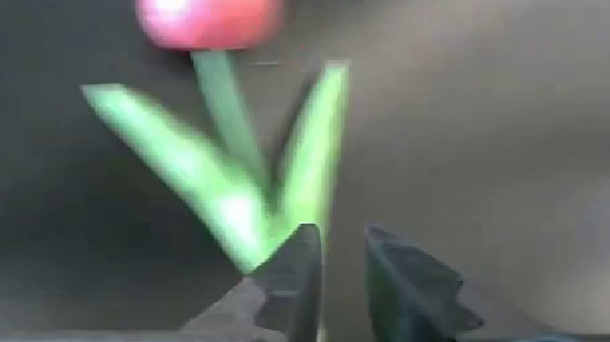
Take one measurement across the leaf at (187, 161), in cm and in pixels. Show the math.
Actual size ~ 2.1 cm
Endpoints: (164, 182), (209, 142)
Size in the image = sqrt((209 - 164)**2 + (182 - 142)**2) = 60 px
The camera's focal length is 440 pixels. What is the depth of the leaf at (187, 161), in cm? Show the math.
Depth = focal length * actual size / size in the image = 440 * 2.1 / 60 = 15.4 cm
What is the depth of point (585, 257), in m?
0.229
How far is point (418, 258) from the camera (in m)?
0.084
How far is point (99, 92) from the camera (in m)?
0.142
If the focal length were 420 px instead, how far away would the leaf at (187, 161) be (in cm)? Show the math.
Depth = focal length * actual size / size in the image = 420 * 2.1 / 60 = 14.7 cm
